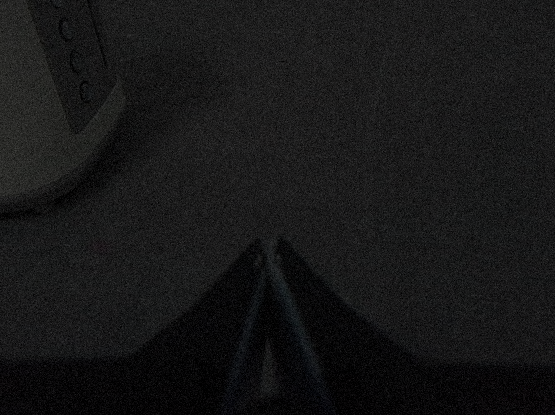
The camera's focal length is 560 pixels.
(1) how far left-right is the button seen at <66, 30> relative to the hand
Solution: 121 mm to the left
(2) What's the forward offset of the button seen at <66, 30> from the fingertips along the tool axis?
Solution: 234 mm
